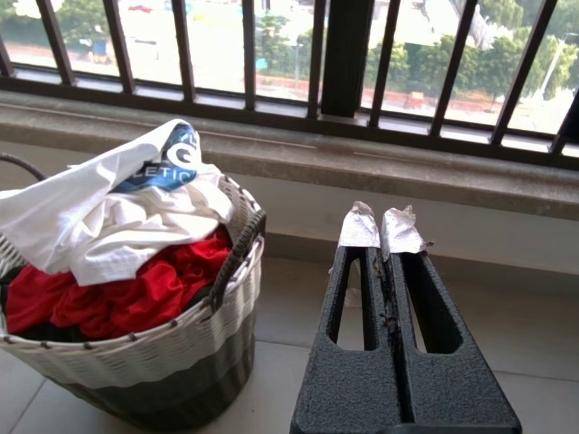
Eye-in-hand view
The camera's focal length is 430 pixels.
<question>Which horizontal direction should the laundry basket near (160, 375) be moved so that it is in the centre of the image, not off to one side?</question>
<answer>right</answer>
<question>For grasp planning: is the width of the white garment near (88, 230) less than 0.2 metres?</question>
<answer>yes</answer>
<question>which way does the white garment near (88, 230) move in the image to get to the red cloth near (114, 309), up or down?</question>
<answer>down</answer>
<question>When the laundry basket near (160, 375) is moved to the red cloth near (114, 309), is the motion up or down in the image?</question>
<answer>up</answer>
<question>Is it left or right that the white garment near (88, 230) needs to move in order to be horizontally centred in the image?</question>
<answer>right</answer>
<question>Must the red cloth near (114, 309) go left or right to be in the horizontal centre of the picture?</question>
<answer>right</answer>
